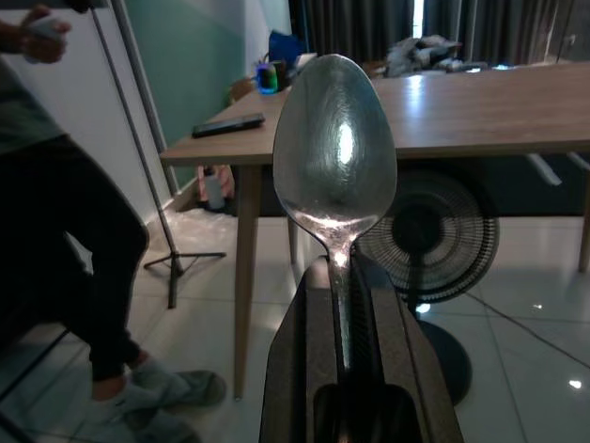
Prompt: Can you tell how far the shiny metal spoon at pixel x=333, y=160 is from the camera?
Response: From the viewpoint of this photo, the shiny metal spoon at pixel x=333, y=160 is 0.121 meters away.

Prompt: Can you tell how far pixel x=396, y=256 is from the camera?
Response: From the viewpoint of this photo, pixel x=396, y=256 is 0.824 meters away.

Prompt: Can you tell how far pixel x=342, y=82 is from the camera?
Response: From the viewpoint of this photo, pixel x=342, y=82 is 0.126 meters away.

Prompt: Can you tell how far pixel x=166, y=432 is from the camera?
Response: From the viewpoint of this photo, pixel x=166, y=432 is 0.893 meters away.

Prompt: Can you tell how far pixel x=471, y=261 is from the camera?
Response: From the viewpoint of this photo, pixel x=471, y=261 is 0.784 meters away.

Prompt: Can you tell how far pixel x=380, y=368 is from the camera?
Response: From the viewpoint of this photo, pixel x=380, y=368 is 0.068 meters away.

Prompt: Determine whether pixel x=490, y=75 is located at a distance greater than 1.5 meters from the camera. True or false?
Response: false

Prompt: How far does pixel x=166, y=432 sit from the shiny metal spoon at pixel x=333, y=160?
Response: Between the shiny metal spoon at pixel x=333, y=160 and pixel x=166, y=432, the distance is 0.975 meters.

